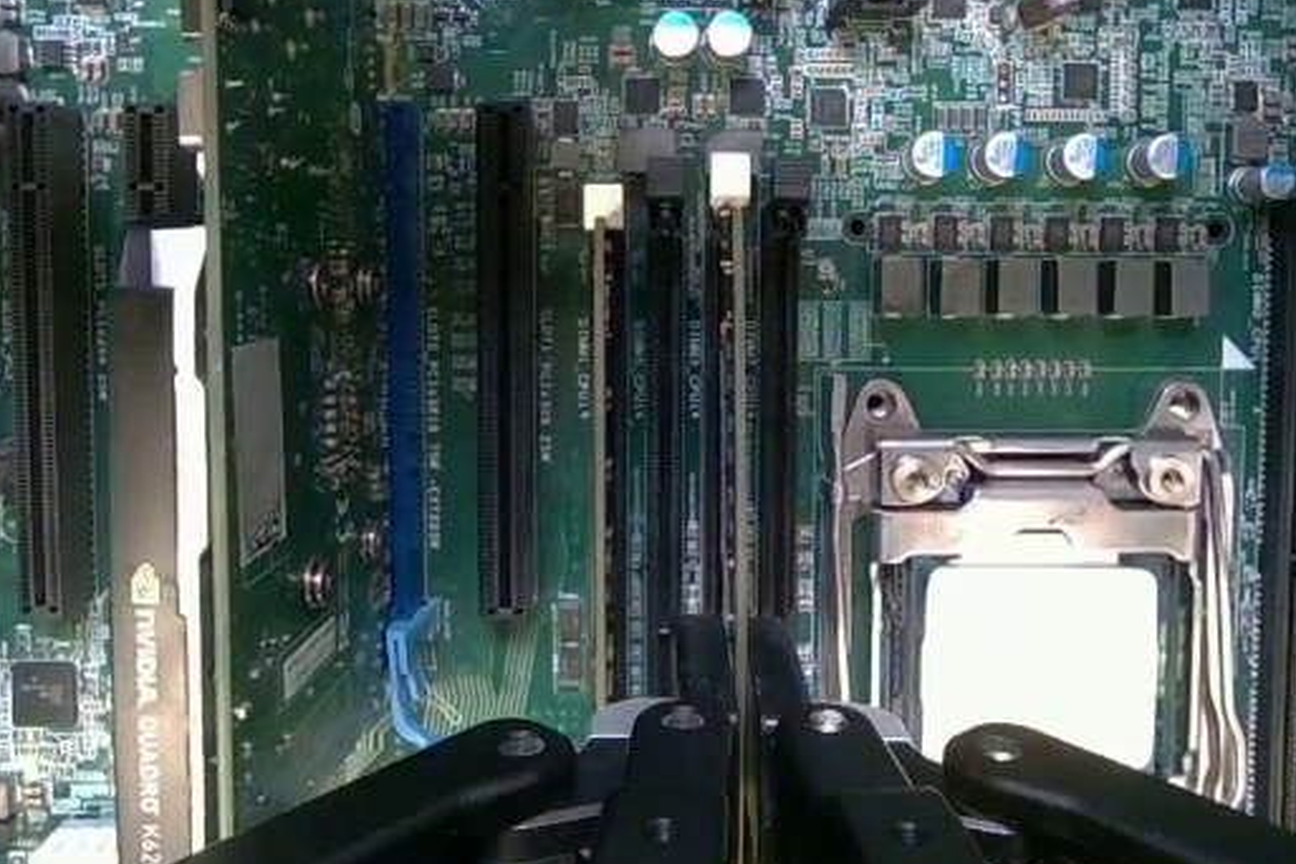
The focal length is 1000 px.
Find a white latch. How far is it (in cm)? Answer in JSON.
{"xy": [600, 208], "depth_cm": 16.0}
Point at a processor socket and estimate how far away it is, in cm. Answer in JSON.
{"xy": [1042, 612], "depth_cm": 17.7}
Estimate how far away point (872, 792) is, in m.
0.09
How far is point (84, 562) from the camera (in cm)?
18.0
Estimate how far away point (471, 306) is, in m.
0.18
